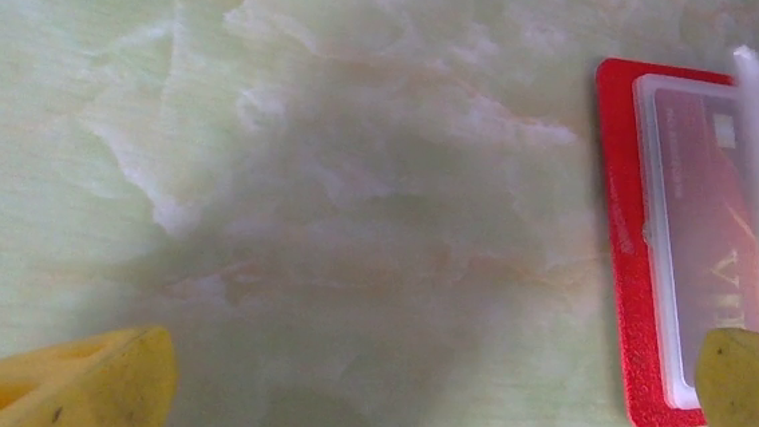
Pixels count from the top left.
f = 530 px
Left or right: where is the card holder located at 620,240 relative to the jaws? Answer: right
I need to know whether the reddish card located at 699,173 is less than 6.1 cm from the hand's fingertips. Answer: no
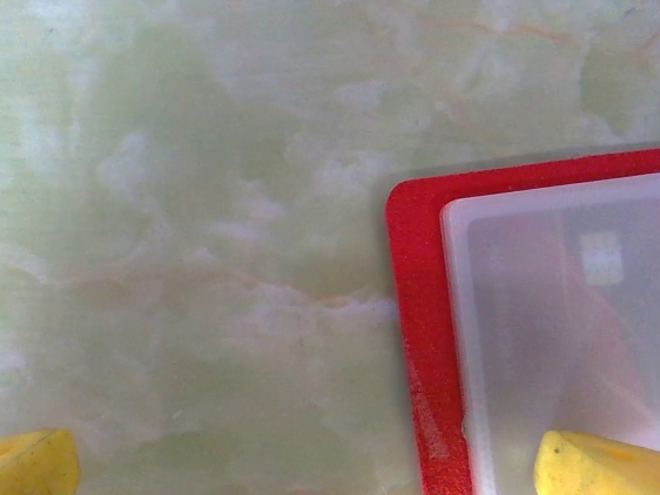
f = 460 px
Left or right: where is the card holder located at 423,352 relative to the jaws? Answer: right
